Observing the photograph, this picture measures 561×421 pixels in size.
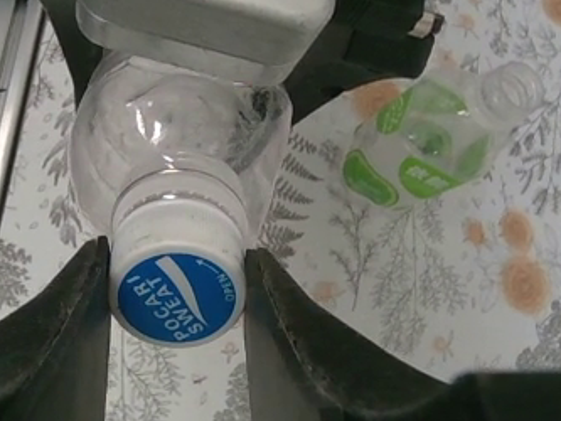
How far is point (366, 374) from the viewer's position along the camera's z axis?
0.082 m

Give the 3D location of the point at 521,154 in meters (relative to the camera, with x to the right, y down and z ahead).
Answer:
(0.190, -0.046, 0.556)

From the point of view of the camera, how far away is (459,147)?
0.388 m

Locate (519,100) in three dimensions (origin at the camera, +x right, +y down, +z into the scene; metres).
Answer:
(0.122, -0.058, 0.359)

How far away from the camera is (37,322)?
94 millimetres

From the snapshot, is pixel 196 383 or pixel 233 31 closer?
pixel 233 31

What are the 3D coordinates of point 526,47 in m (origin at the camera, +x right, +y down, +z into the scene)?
(0.207, -0.139, 0.587)

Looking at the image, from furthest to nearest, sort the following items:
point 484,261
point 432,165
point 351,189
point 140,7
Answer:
point 484,261 > point 351,189 > point 432,165 > point 140,7

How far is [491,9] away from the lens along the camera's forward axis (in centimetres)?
58.4

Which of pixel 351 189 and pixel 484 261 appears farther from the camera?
pixel 484 261

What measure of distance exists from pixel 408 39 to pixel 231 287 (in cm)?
8.0

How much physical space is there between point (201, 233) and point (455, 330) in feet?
1.292

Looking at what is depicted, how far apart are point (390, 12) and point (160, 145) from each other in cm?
6.6

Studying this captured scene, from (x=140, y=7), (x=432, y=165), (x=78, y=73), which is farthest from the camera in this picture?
(x=432, y=165)

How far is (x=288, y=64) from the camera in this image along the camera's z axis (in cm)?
11.9

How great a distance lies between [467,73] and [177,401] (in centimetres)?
25.6

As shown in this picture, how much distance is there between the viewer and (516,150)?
0.554m

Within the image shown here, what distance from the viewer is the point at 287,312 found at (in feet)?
0.343

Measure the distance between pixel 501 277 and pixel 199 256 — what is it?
1.405 feet

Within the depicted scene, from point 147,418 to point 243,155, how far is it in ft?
0.923

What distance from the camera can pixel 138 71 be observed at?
0.537 feet

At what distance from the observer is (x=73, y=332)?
93 mm

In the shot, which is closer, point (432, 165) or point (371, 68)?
point (371, 68)
